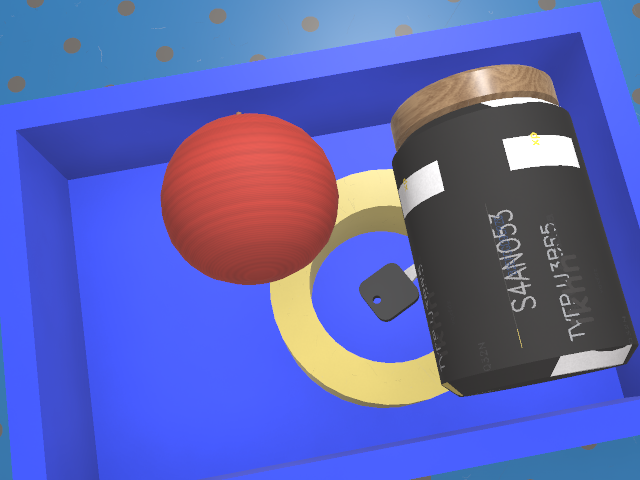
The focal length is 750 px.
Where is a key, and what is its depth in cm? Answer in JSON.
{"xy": [390, 291], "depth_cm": 35.3}
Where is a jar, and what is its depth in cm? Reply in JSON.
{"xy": [506, 233], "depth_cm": 27.8}
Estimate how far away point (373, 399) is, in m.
0.341
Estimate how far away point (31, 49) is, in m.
0.444
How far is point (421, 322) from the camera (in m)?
0.398
